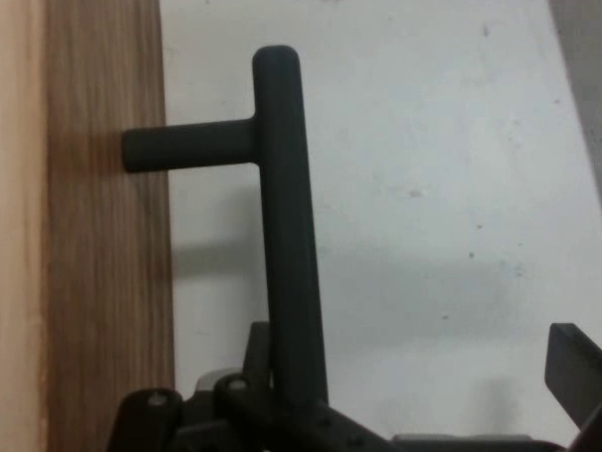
true distance the point at column 499, row 309 to the handle at column 288, row 240: 4.9 inches
closest between the point at column 529, row 338 and the handle at column 288, row 240: the handle at column 288, row 240
d(the point at column 444, row 116, the point at column 529, row 338): 3.8 inches
the point at column 196, row 71 camera distance: 10.9 inches
distance the point at column 410, row 336 to the point at column 360, row 226: 1.9 inches
dist the point at column 547, row 120 to the point at column 196, row 71: 6.0 inches
sensor-to-point at column 360, row 226 distance: 10.0 inches
depth to the point at column 444, row 116: 10.3 inches
